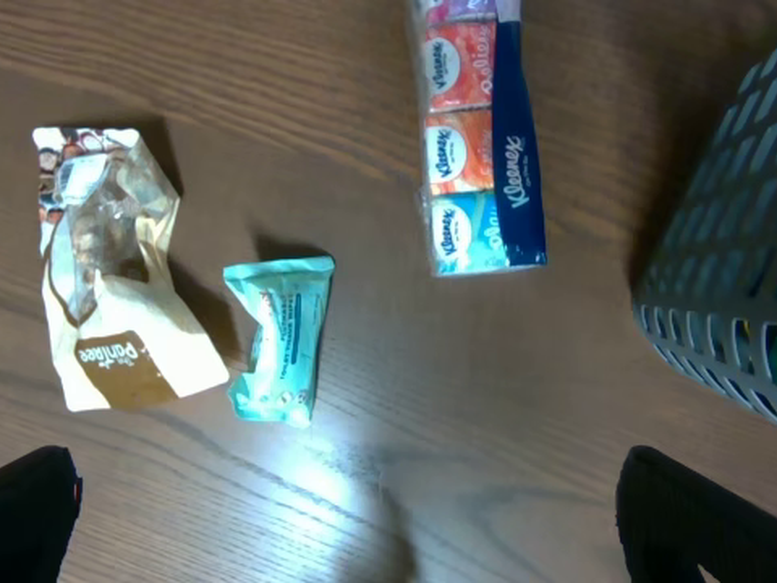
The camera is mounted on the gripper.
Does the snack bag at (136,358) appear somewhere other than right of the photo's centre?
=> yes
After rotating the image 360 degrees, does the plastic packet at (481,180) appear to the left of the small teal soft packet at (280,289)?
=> no
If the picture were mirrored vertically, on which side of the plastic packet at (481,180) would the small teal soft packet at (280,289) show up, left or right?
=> left
